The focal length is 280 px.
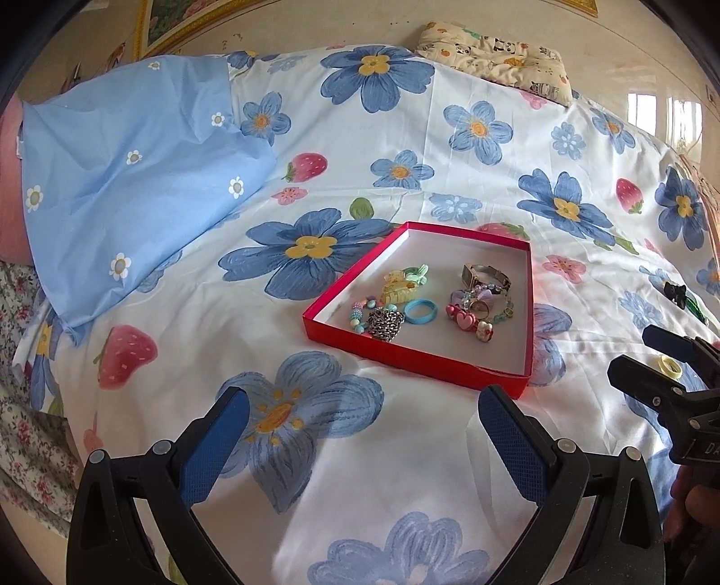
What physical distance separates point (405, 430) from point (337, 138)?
2.205ft

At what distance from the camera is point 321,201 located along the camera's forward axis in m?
0.560

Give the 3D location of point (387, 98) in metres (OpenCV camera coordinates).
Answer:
(0.054, -0.499, 0.521)

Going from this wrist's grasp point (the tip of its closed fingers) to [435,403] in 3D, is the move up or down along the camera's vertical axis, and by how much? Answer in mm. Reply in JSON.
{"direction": "down", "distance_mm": 29}

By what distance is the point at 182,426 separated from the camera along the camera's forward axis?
18.4cm

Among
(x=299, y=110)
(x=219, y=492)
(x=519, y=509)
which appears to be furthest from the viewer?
(x=299, y=110)

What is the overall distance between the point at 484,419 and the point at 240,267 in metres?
0.386

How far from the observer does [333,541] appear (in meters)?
0.112

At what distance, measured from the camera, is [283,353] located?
9.14 inches

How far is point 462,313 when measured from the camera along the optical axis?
0.269 m

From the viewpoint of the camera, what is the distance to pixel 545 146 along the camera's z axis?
51.3 centimetres

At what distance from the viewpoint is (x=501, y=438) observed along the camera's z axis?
0.085m

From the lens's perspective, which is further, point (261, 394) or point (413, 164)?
point (413, 164)

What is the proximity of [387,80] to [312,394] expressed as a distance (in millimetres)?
685

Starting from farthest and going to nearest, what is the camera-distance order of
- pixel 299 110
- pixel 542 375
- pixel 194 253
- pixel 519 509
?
1. pixel 299 110
2. pixel 194 253
3. pixel 542 375
4. pixel 519 509

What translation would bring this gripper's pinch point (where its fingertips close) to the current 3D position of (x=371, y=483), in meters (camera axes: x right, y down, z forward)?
(0.004, 0.067, 0.008)

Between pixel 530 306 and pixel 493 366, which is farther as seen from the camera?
pixel 530 306

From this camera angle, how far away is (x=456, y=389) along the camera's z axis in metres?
0.194

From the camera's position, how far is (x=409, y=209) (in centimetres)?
53.0

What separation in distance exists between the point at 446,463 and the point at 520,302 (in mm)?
228

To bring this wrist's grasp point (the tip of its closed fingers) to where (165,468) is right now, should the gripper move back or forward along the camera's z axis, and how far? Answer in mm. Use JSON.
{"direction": "back", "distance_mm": 79}

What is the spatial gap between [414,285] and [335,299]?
0.090m

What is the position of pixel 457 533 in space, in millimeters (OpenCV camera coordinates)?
(54, 131, 114)

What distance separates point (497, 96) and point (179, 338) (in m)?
0.806

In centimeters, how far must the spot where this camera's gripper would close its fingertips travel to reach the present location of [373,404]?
5.2

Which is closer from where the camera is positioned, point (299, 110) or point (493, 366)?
point (493, 366)

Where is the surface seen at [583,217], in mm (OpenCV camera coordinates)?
(546, -227, 504)
